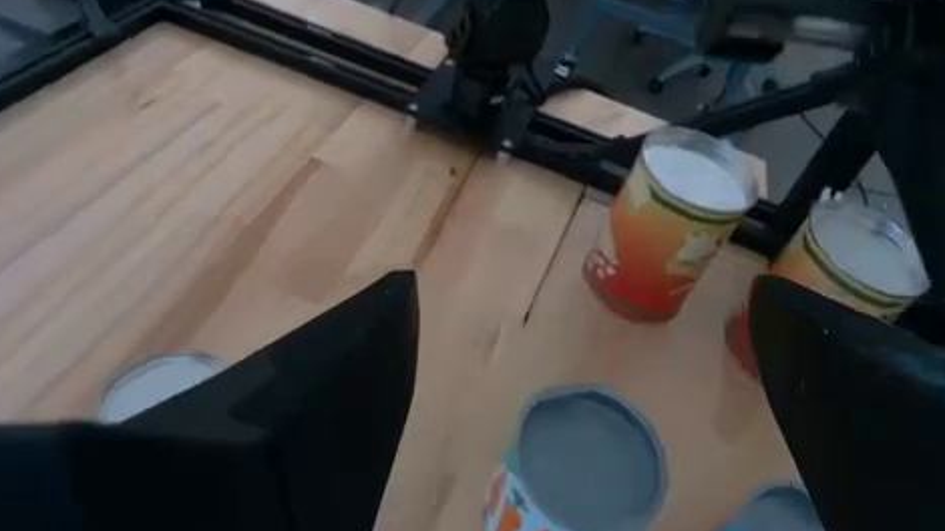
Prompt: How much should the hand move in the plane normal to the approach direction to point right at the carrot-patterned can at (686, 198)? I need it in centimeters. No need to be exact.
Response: The gripper should go 7 cm right and 6 cm down.

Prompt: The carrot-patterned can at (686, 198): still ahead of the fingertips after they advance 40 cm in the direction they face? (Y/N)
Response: N

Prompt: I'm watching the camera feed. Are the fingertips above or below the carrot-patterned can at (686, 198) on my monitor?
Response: The fingertips appear below the carrot-patterned can at (686, 198) in the image.

